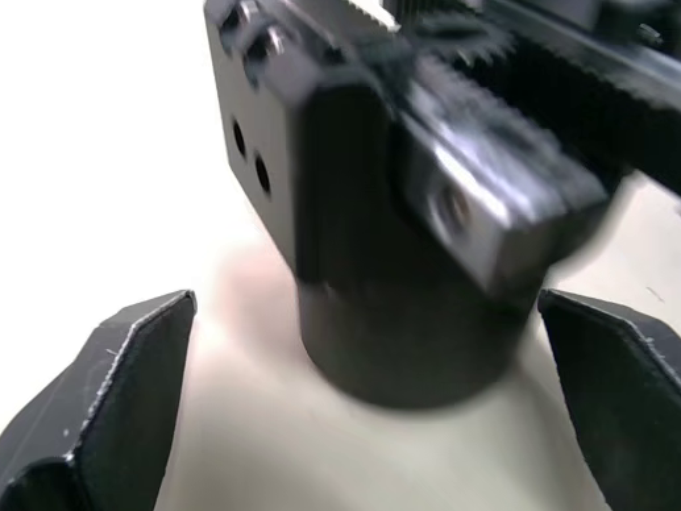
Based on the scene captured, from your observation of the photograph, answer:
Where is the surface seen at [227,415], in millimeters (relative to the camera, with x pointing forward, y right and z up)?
(95, -21, -30)

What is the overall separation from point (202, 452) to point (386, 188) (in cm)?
5.8

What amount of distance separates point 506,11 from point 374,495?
0.08 m

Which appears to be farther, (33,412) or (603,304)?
(603,304)

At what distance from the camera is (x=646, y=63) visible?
0.06 meters

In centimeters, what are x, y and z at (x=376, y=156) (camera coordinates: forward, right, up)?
(6.2, 0.4, 1.2)

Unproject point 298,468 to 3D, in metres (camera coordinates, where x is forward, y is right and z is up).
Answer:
(0.088, -0.007, -0.037)

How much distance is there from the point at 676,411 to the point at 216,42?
0.08m

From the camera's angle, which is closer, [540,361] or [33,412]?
[33,412]

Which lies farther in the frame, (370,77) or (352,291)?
(352,291)

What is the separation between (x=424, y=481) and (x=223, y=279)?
61 mm

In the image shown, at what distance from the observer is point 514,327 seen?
9.9cm

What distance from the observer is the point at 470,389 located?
0.10m

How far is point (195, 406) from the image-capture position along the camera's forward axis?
0.317 ft

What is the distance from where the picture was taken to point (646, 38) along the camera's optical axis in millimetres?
67

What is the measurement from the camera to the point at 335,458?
9.0 cm

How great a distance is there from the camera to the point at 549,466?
0.09 meters

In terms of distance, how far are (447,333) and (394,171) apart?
37mm

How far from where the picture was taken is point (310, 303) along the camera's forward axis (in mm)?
97

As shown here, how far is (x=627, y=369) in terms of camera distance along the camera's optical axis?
7.4 centimetres
